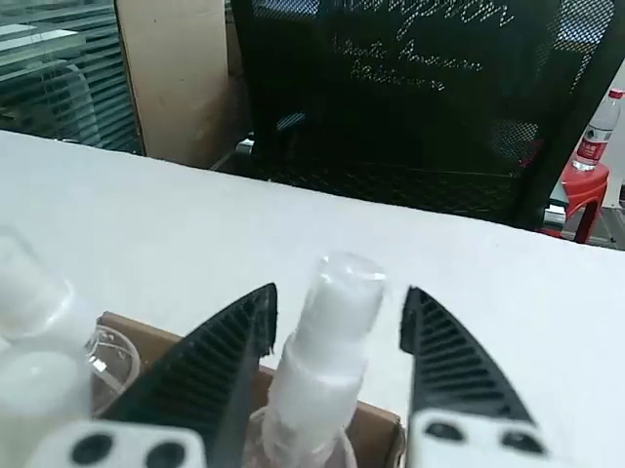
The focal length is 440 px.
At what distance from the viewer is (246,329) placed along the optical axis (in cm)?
11.4

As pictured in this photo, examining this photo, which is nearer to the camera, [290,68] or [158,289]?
[158,289]

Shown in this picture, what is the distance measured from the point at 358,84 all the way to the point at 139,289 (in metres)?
0.418

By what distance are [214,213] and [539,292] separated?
12.16 inches

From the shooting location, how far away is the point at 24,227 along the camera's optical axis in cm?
41.2

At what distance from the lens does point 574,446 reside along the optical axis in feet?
0.859

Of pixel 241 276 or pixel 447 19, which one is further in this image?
pixel 447 19

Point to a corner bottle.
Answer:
(331, 327)

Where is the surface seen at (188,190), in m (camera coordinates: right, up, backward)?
(-0.144, 0.047, -0.478)

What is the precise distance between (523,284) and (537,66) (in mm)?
323

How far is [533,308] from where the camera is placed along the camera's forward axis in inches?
14.01

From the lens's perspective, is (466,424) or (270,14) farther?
(270,14)

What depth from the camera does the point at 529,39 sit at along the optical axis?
0.537 m

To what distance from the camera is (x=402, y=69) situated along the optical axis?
59.5 cm

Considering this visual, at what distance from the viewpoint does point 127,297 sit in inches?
13.52

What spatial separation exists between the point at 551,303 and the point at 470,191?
0.339m

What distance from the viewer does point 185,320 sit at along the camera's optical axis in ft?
1.081

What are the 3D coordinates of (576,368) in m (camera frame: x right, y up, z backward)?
(0.179, -0.094, -0.310)
